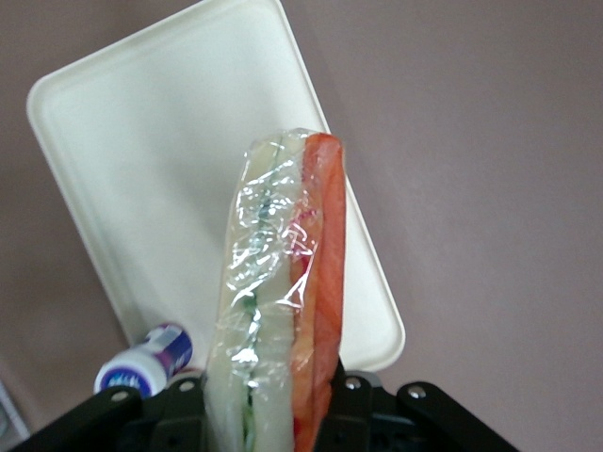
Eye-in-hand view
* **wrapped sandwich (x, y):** (279, 293)
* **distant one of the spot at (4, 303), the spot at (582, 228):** The spot at (4, 303).
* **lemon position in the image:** Can't see any lemon.
